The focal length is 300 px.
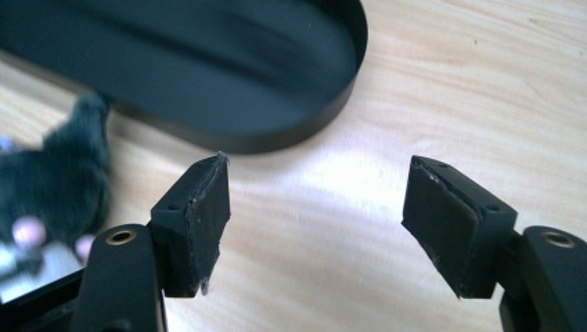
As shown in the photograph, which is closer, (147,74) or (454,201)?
(454,201)

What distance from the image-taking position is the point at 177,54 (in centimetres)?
21.0

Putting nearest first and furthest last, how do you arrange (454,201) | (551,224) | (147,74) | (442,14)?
(454,201)
(551,224)
(147,74)
(442,14)

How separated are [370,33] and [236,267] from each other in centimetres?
18.7

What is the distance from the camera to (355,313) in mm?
154

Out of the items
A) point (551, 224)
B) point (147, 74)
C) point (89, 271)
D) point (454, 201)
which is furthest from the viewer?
point (147, 74)

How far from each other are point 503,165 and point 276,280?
0.155m

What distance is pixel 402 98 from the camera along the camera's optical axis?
0.663 feet

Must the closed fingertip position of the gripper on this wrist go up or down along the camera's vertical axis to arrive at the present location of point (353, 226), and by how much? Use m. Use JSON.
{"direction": "down", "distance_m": 0.025}

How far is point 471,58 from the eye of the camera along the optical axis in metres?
0.216

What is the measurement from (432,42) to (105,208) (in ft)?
0.790

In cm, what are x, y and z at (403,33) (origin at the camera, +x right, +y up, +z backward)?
(8.3, 9.9, -22.3)

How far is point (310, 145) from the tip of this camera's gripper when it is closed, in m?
0.079

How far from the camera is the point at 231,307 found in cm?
15.4

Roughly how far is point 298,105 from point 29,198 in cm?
14.6

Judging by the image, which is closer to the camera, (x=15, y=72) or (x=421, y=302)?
(x=421, y=302)

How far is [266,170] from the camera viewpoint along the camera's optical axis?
182mm

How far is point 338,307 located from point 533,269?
0.364 feet

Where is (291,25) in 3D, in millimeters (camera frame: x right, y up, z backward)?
(-1, 104, -221)

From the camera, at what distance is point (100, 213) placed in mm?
153

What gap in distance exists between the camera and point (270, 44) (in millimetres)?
214

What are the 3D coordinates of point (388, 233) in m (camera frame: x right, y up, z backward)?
(0.054, -0.037, -0.169)

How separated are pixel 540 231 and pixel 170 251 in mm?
86

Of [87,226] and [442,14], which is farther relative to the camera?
[442,14]

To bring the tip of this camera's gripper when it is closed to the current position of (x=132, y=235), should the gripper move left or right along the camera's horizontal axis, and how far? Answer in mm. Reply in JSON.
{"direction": "left", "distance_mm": 46}

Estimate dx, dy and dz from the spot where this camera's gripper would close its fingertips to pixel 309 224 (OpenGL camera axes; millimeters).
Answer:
(1, -25, -58)

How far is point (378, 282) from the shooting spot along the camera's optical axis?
16.0cm
